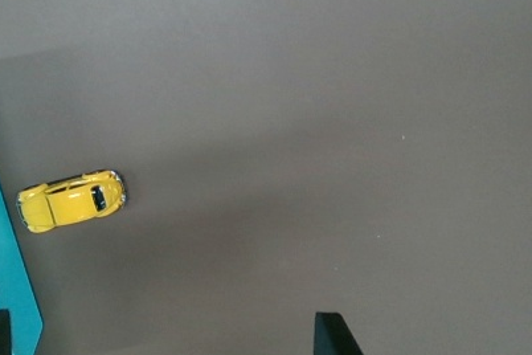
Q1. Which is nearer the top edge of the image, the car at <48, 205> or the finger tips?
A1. the car at <48, 205>

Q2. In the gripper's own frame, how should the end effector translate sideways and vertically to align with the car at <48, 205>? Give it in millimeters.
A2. 139 to the left, 48 down

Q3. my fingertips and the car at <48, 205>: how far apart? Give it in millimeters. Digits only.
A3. 375

